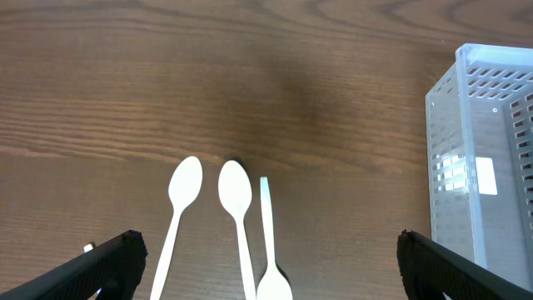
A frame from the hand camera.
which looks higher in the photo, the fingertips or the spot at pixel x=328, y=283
the fingertips
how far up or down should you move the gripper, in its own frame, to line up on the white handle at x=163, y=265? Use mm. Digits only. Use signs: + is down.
174
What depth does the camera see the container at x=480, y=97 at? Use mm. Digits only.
342
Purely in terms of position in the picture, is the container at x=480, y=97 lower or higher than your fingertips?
higher
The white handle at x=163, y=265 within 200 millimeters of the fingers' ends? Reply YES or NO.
NO
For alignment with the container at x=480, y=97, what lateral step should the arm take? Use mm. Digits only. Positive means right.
271
